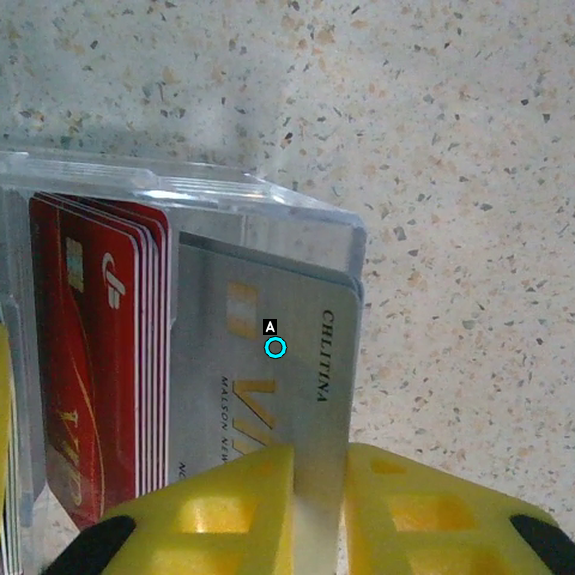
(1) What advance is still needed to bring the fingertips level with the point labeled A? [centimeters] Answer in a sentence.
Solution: Along the gripper's pointing direction, the point labeled A lies ahead of the fingertips by 0.8 cm.
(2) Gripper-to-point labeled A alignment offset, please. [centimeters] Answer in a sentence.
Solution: For a straight-on approach to the point labeled A, shift the end effector 0.9 cm to the left and 2.3 cm up.
